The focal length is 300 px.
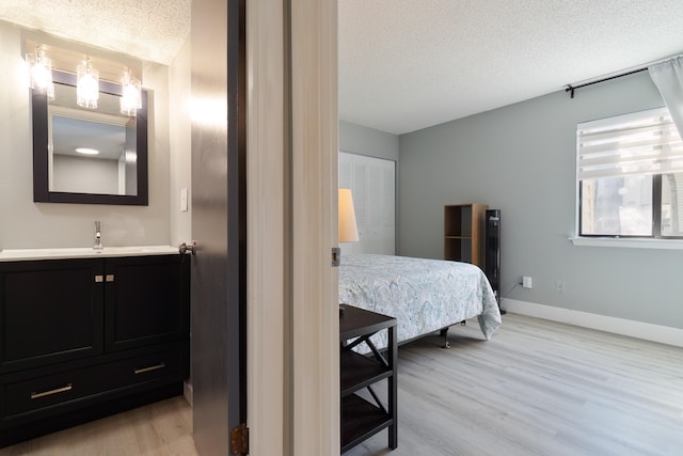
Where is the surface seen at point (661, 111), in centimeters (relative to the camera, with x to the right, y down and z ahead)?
(292, -106, 278)

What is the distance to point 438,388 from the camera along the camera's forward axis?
1.95 m

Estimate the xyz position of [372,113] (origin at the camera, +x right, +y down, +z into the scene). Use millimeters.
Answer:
(423, -1535, 4098)

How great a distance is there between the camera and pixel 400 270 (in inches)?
92.1

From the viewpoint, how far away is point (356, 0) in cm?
199

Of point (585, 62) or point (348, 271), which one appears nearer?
point (348, 271)

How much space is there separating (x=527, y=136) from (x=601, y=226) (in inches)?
50.1

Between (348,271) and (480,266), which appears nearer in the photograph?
(348,271)

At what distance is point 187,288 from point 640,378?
3081 millimetres

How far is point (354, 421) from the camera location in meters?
1.37

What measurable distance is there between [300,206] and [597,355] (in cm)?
293

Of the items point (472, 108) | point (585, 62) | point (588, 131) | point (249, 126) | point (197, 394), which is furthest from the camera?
point (472, 108)

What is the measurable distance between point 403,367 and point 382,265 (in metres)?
0.80

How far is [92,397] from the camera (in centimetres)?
159

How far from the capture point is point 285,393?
2.92 feet

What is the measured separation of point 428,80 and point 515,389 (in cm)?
281

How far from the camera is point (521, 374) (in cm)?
215

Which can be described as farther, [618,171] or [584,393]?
[618,171]

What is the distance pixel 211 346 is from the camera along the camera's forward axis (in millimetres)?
1131

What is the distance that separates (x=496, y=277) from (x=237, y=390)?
358cm

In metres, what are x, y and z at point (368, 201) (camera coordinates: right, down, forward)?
(0.42, -0.41, 4.68)

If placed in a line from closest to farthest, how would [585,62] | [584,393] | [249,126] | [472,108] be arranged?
[249,126], [584,393], [585,62], [472,108]

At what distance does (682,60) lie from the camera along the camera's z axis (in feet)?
8.42
